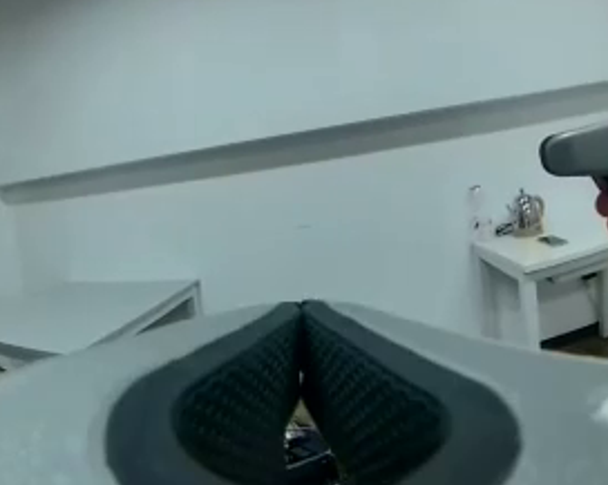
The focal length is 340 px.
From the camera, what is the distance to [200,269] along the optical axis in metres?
2.027

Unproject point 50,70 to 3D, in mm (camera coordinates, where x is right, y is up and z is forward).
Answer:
(-1805, 1092, 1810)

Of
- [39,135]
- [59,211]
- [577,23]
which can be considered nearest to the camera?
[577,23]

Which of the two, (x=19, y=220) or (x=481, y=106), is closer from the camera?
(x=481, y=106)

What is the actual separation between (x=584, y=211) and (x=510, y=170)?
1.803ft

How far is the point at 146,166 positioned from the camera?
196.6 cm

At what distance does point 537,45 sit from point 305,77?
1.319 metres

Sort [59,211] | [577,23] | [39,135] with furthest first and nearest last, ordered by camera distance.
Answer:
[59,211] > [39,135] > [577,23]

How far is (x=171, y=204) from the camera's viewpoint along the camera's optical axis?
1984 millimetres

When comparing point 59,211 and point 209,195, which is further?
point 59,211

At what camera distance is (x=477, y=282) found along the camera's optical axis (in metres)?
1.820

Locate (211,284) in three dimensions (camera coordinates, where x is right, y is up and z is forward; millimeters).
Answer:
(-548, -265, 2032)

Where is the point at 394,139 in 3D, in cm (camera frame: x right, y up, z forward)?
(49.8, 54.3, 173.7)

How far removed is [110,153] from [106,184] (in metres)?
0.290

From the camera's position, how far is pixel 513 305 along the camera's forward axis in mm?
1807

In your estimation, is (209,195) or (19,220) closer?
(209,195)

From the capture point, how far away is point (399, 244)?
1.836 metres

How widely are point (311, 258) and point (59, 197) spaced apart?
1.829 m

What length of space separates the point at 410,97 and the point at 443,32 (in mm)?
420

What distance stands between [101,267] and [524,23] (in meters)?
3.016

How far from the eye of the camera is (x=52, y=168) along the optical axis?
192.1 centimetres

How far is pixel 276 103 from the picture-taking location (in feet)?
5.396

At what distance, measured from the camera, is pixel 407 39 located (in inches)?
58.81
